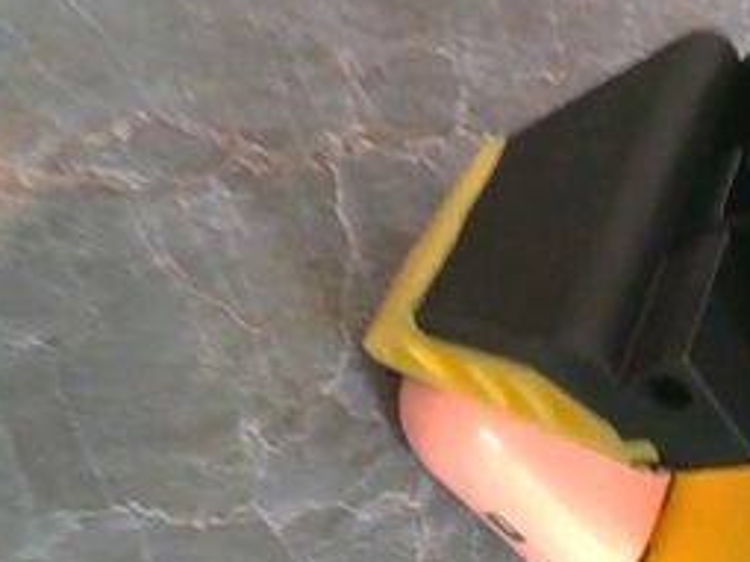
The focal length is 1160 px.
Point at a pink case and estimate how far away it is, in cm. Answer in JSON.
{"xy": [572, 507], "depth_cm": 19.3}
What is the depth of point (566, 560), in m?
0.198
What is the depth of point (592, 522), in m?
0.195
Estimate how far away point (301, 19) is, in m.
0.197
